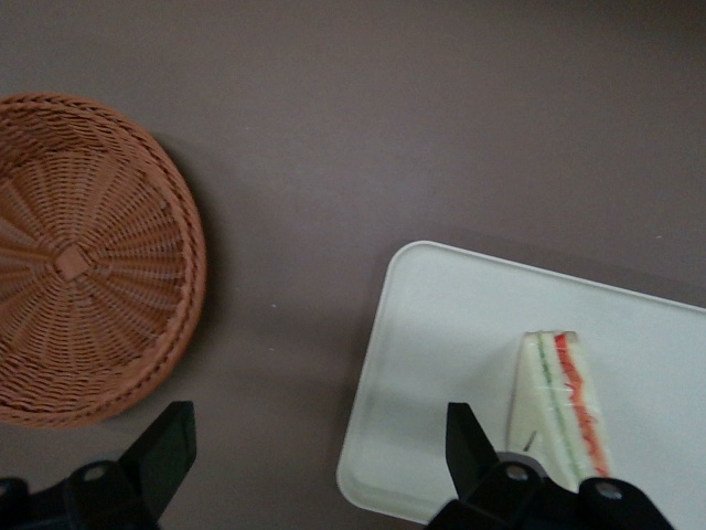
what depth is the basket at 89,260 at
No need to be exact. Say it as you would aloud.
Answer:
forty-one centimetres
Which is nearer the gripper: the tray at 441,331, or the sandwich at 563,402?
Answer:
the sandwich
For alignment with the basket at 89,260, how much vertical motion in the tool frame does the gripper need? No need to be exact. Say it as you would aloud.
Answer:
up two centimetres
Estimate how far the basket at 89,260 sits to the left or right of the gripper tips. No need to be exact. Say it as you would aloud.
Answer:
left twenty-four centimetres
